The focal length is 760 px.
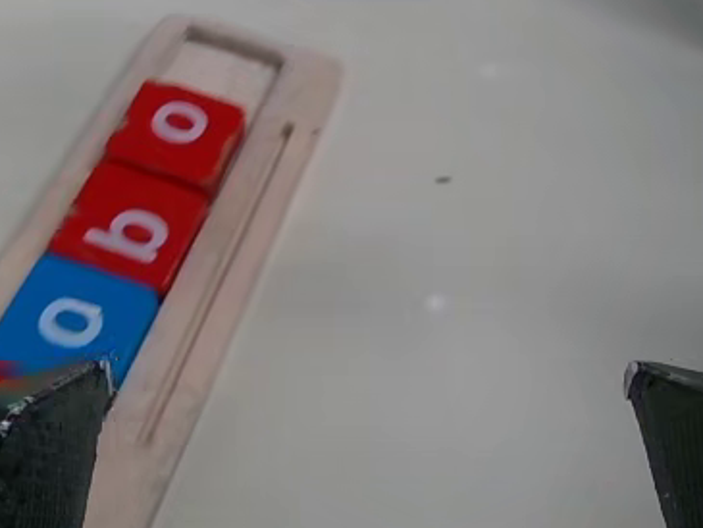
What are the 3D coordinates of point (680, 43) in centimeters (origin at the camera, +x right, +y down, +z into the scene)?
(11.6, -7.7, 28.3)

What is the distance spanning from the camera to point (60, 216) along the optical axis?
189 millimetres

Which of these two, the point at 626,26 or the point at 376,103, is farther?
the point at 626,26

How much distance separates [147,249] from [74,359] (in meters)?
0.034

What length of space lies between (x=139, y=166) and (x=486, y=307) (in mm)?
98

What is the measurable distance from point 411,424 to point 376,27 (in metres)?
0.137

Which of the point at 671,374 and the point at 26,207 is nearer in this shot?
the point at 671,374

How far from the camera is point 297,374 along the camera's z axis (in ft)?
0.594

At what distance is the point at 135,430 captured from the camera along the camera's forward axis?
16.3 centimetres

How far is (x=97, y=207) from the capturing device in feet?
0.619

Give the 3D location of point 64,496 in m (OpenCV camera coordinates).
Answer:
(-0.032, 0.026, 0.081)

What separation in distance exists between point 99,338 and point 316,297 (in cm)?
5.5

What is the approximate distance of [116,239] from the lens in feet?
0.607

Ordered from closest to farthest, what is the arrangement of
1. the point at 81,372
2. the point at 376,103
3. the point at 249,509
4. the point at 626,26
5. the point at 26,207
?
the point at 81,372
the point at 249,509
the point at 26,207
the point at 376,103
the point at 626,26

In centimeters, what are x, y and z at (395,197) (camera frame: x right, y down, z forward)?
(1.2, -1.8, 21.8)

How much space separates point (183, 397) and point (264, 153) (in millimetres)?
77

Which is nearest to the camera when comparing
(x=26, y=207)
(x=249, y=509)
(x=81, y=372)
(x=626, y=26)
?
(x=81, y=372)

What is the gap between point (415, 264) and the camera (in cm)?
20.6

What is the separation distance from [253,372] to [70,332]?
0.142 ft

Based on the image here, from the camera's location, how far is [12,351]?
16.3cm

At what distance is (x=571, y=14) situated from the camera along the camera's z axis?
0.279 meters

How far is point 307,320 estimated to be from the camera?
0.623 feet

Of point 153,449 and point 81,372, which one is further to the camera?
point 153,449
